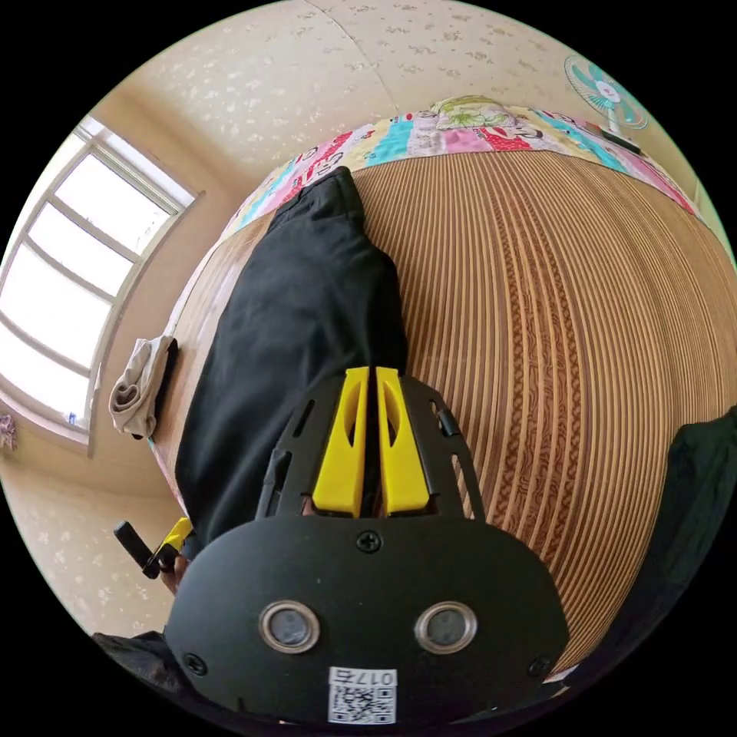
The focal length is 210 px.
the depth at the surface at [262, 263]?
I'd say 27.5 cm.
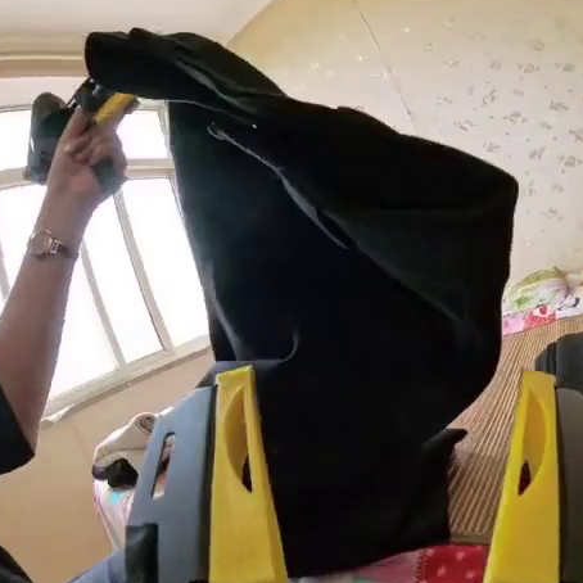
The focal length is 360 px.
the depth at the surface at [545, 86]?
I'd say 116.8 cm.
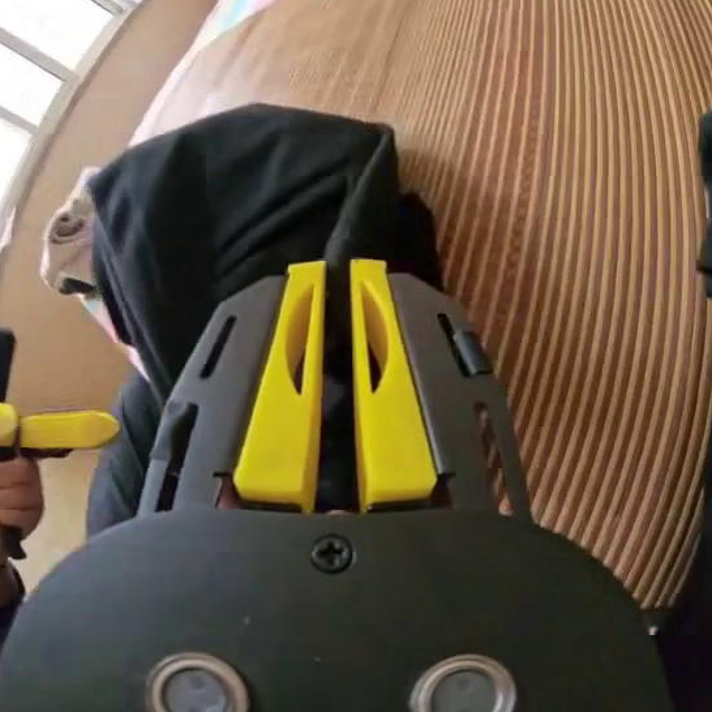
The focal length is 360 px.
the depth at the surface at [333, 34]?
I'd say 34.6 cm.
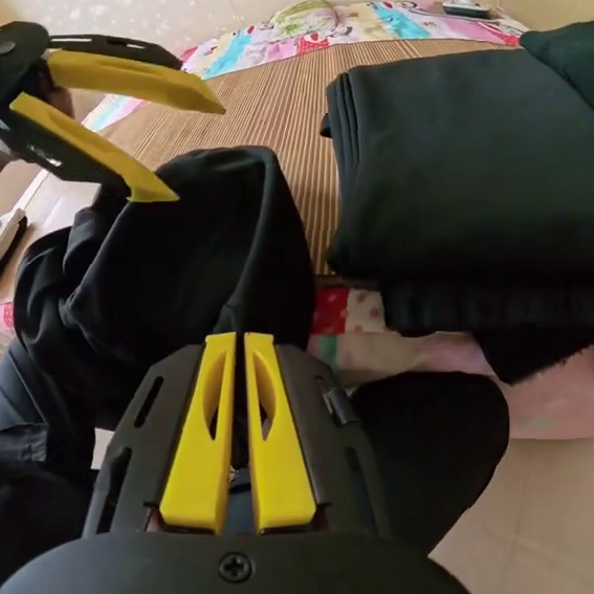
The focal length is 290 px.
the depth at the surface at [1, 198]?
I'd say 92.4 cm.
